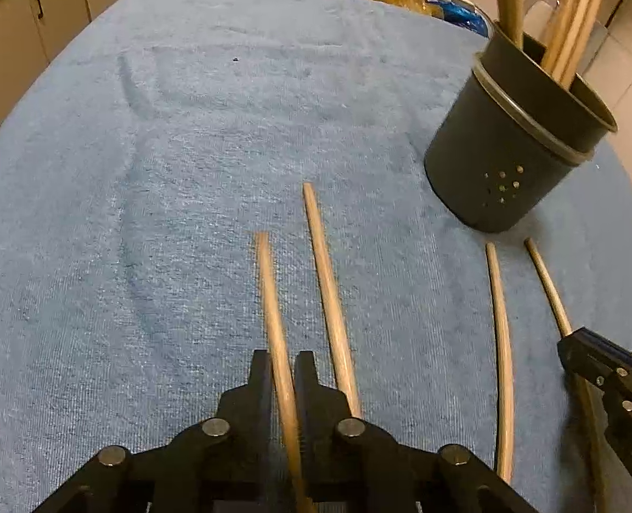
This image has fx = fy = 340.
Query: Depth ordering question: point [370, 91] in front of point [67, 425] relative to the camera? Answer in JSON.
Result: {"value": false}
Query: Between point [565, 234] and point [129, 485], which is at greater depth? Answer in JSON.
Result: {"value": "point [565, 234]"}
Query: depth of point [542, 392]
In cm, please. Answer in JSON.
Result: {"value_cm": 14.1}
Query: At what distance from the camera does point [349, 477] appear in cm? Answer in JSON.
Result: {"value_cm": 6.3}
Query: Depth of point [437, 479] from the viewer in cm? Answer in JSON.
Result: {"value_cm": 6.1}
